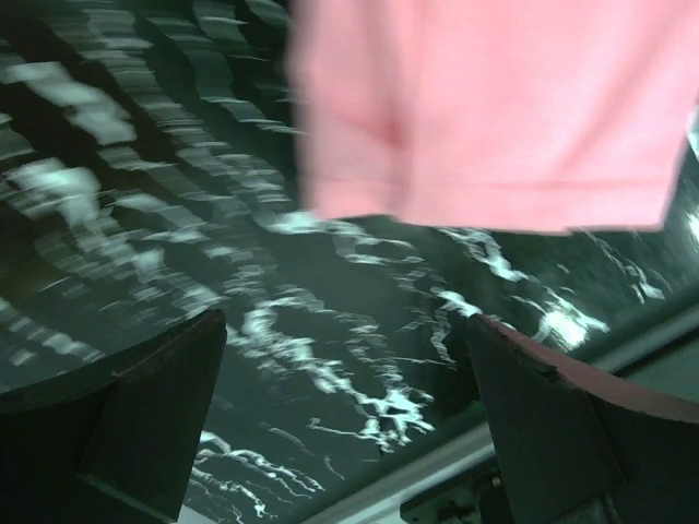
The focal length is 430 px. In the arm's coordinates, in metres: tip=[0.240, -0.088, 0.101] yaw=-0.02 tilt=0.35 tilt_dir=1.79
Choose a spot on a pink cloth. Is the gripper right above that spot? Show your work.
Pink cloth: pixel (518, 115)
Where the gripper would land: (363, 214)
Error right in the image ≈ 0.068 m
Error up in the image ≈ 0.056 m
Image right, in the arm's axes = (cos(yaw), sin(yaw)) = (cos(-0.02), sin(-0.02)) = (1.000, -0.020)
Image up, in the arm's axes = (-sin(yaw), cos(yaw)) = (0.020, 1.000)
Move = error right × image right + error up × image up = 0.068 × (1.000, -0.020) + 0.056 × (0.020, 1.000) = (0.069, 0.055) m
Target = tip + move = (0.240, -0.088) + (0.069, 0.055) = (0.309, -0.033) m
Distance to move = √(0.069² + 0.055²) = 0.088 m
Lined up (within 0.02 m)? 0.088 ≥ 0.02, so no
